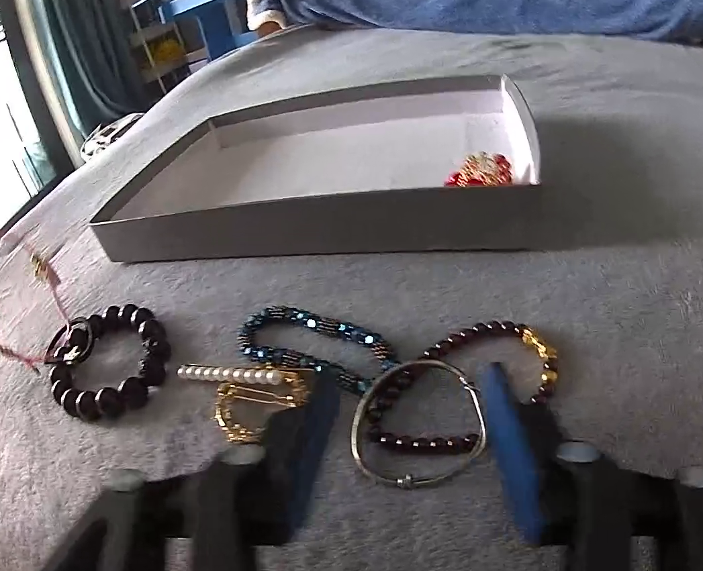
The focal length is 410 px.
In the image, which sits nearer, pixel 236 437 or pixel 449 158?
pixel 236 437

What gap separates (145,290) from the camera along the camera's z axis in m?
0.239

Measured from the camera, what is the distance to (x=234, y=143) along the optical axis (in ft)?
1.288

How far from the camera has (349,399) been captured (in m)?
0.151

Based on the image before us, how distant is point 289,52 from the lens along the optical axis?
0.798m

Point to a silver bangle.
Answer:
[419,427]

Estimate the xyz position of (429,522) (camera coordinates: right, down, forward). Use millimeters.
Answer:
(21, 71, 108)

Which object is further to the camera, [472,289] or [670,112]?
[670,112]

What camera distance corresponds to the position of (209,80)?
67.6 cm

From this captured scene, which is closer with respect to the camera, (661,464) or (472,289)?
(661,464)

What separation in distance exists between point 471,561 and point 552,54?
0.616m

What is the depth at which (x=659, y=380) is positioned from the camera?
118 mm

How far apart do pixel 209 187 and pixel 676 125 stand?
1.374 ft

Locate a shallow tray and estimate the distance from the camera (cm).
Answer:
(311, 232), 21.0 cm

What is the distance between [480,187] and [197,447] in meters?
0.160

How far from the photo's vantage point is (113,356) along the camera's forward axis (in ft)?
0.654

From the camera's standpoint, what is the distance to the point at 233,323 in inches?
7.77

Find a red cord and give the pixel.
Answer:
(3, 319)

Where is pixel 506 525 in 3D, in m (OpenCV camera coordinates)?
(0.043, 0.071, 0.100)

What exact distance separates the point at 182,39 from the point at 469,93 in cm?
226.0
